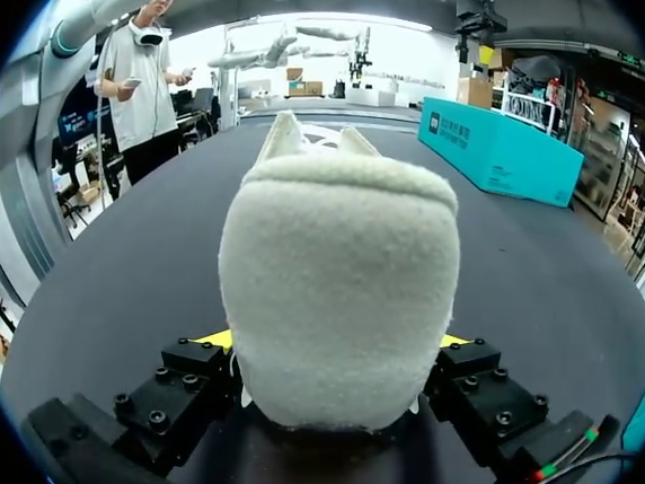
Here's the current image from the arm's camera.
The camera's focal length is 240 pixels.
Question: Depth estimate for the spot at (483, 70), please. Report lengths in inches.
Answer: 116.4 inches

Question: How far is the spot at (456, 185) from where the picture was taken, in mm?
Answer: 342 millimetres

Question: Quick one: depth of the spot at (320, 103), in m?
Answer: 1.645 metres

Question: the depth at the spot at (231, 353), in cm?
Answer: 8.2 centimetres

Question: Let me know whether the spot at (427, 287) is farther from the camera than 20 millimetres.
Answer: Yes

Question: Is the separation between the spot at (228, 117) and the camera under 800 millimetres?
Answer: No

